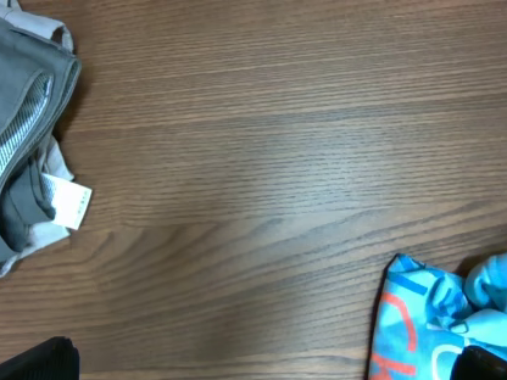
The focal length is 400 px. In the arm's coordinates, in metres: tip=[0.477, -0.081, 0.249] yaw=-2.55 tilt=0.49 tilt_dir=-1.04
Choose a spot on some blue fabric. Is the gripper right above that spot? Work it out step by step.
Blue fabric: pixel (492, 309)
Spot straight below the gripper: (256, 268)
Offset right in the picture: about 0.185 m
Offset up in the picture: about -0.028 m
Picture right, in the arm's axes = (cos(yaw), sin(yaw)) = (cos(-2.55), sin(-2.55)) = (-0.830, -0.558)
Picture up, in the arm's axes = (-sin(yaw), cos(yaw)) = (0.558, -0.830)
Move = offset right * picture right + offset up * picture up = 0.185 * (-0.830, -0.558) + (-0.028) * (0.558, -0.830) = (-0.169, -0.080) m
Target = tip + move = (0.477, -0.081) + (-0.169, -0.080) = (0.308, -0.161) m
Length of the move = sqrt((-0.169)^2 + (-0.080)^2) = 0.187 m
Lined up (within 0.02 m)? 0.187 >= 0.02, so no
